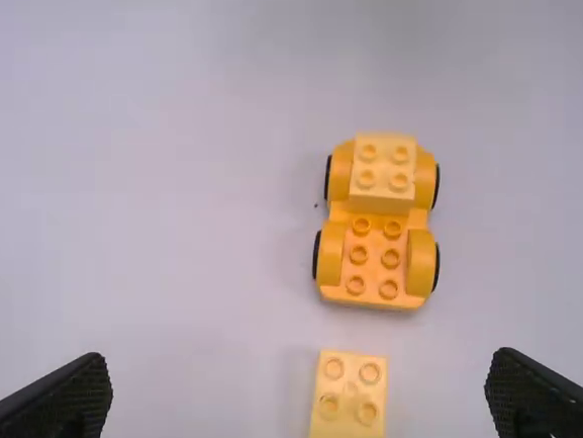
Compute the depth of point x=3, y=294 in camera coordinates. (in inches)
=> 9.1 inches
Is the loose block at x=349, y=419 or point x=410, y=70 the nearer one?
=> the loose block at x=349, y=419
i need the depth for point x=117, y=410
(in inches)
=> 7.7 inches
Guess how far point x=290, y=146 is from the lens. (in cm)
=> 25.9 centimeters
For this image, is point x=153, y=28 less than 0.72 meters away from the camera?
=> yes
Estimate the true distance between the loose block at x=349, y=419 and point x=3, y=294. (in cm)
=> 20.8 centimeters
